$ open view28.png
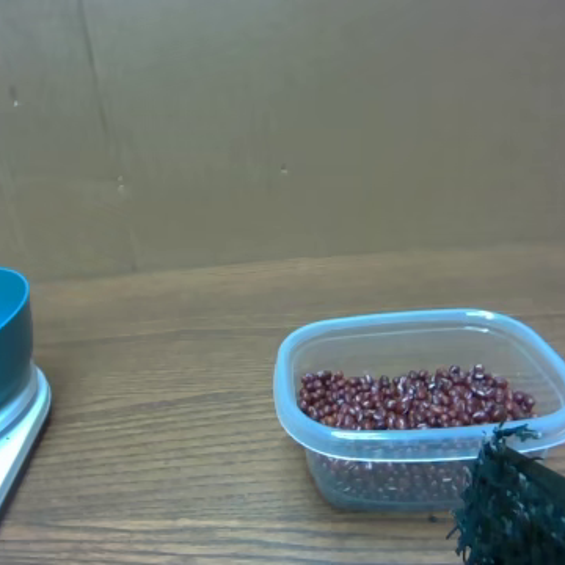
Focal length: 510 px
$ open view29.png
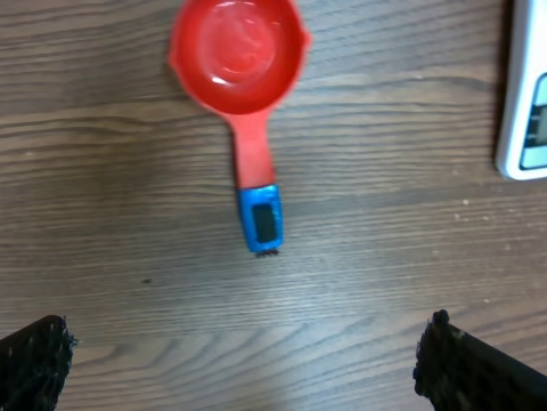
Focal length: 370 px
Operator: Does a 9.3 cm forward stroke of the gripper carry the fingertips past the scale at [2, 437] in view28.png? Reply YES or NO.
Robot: NO
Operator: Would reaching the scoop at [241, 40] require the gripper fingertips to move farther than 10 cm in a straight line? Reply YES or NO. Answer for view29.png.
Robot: YES
